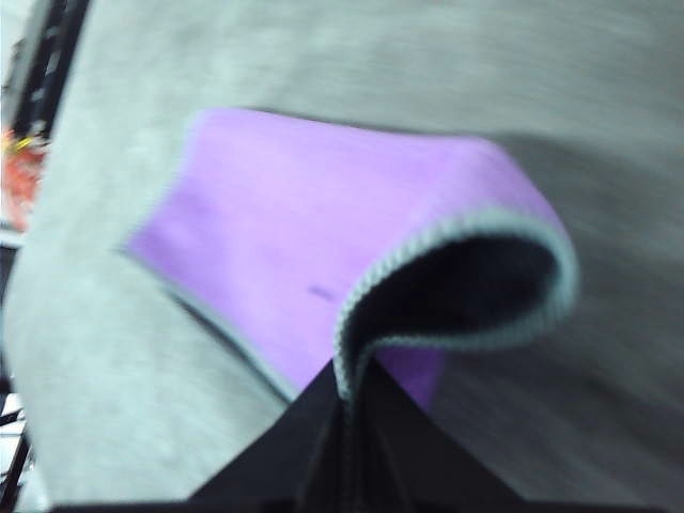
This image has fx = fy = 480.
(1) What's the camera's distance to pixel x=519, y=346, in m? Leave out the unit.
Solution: 0.135
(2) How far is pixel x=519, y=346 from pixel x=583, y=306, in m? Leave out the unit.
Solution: 0.020
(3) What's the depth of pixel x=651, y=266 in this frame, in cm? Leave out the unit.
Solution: 11.7
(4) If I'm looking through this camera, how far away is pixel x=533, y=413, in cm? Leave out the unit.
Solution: 12.9
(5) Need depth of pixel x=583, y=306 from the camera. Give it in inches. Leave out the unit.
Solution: 4.9
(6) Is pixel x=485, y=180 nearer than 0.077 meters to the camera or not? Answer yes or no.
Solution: no
